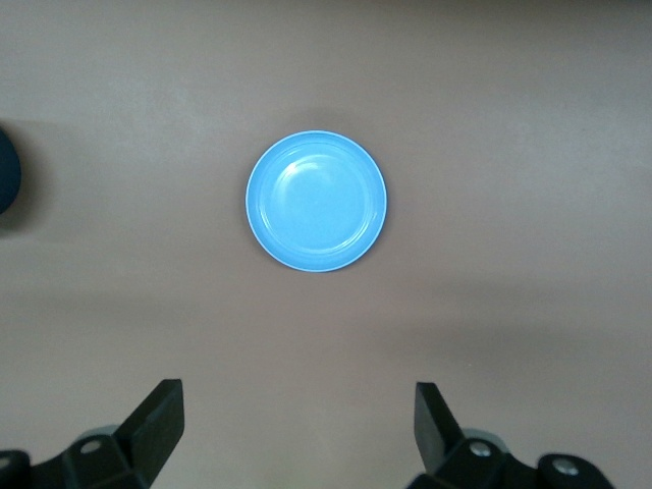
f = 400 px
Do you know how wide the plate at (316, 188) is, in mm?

200 mm

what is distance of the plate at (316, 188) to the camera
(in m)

0.568 m

